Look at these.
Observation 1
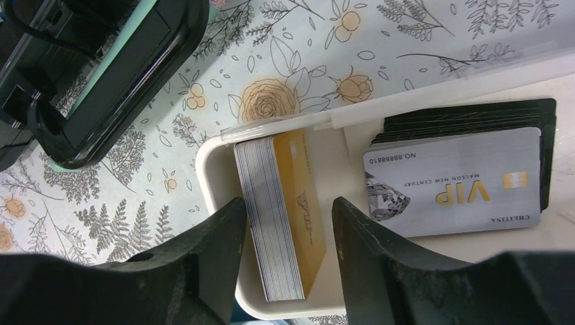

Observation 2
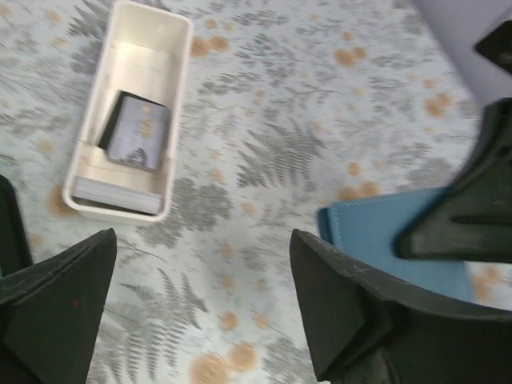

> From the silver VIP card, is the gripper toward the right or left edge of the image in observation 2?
Right.
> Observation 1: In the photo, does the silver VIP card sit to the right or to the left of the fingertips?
Right.
